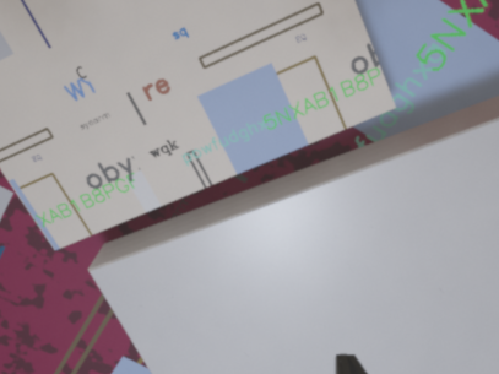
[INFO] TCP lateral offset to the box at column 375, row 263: Right: 67 millimeters.
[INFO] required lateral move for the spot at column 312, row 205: Right.
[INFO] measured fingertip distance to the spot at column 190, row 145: 107 millimeters.
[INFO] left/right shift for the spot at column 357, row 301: Right: 61 millimeters.
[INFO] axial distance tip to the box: 94 millimeters.
